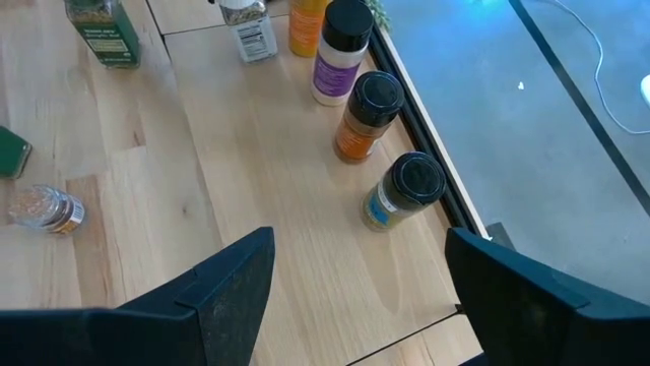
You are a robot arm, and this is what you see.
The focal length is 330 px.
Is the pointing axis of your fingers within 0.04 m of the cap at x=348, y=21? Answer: No
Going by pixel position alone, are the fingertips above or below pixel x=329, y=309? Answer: Above
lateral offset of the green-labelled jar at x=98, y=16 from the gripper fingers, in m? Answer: 0.249 m left
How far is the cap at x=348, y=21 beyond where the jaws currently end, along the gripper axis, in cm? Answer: Approx. 22.3 cm
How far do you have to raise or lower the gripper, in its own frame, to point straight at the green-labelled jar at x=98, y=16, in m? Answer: 0.099 m up
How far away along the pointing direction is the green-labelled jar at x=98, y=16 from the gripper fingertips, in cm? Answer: Approx. 27.7 cm
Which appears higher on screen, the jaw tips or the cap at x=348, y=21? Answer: The cap at x=348, y=21
